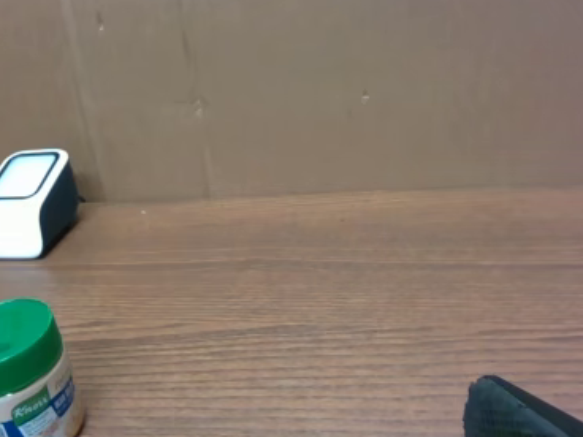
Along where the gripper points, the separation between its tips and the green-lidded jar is 6.3 in.
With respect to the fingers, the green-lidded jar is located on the left.
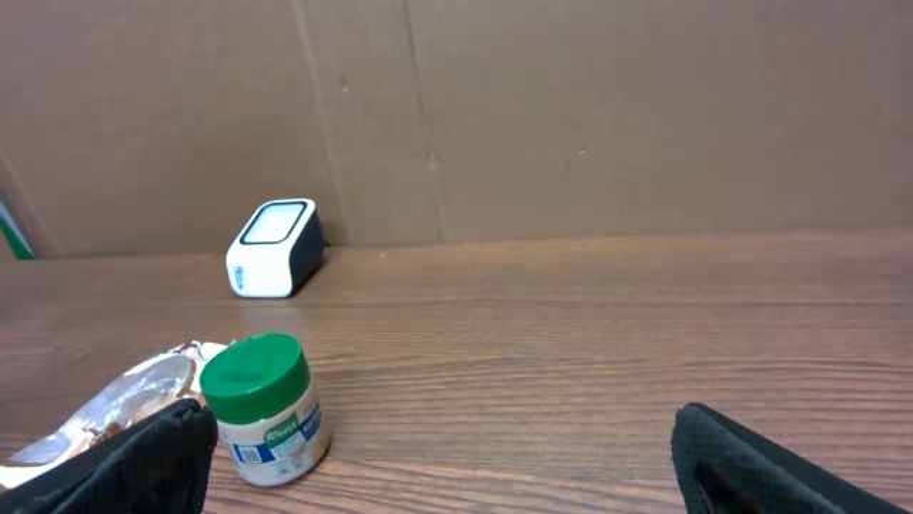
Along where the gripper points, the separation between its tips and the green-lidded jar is 5.9 in.
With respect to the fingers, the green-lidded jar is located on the left.
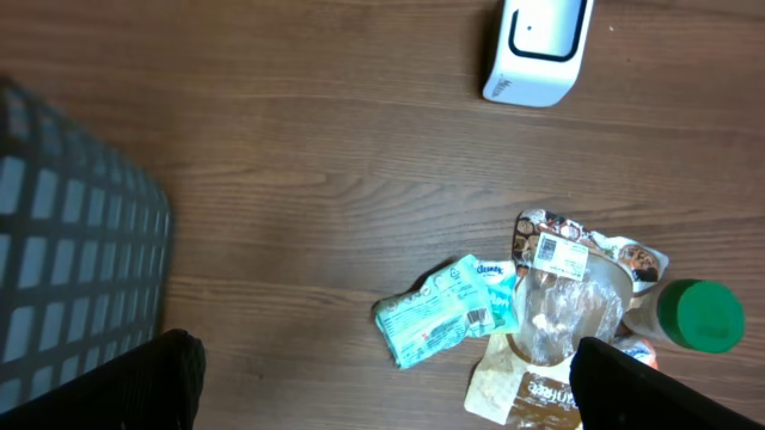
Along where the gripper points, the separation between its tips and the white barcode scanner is 14.3 in.
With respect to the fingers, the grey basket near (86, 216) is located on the left.
